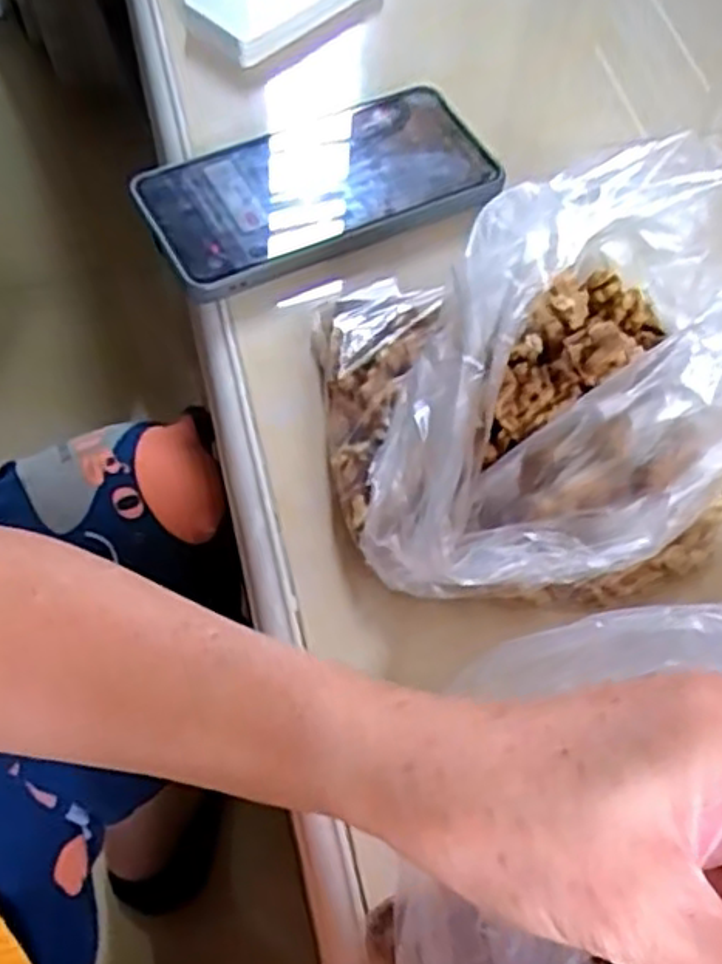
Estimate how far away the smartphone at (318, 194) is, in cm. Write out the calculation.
Opposite edges: (155, 243), (476, 137)
Physical span parallel to the image plane ≈ 15.5 cm
Span in the image = √((476 − 155)² + (243 − 137)²) = 338 px
Focal length ≈ 870 px
Distance from the camera = focal length × physical span ÷ span in the image = 870 × 15.5 ÷ 338 = 39.9 cm
